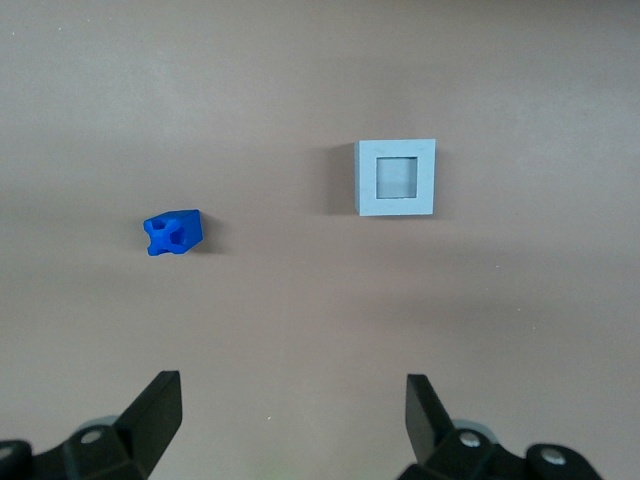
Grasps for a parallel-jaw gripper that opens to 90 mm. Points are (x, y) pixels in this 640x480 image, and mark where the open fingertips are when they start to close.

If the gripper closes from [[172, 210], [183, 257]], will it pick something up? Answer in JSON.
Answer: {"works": true}

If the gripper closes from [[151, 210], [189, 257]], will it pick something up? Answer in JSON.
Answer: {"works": true}

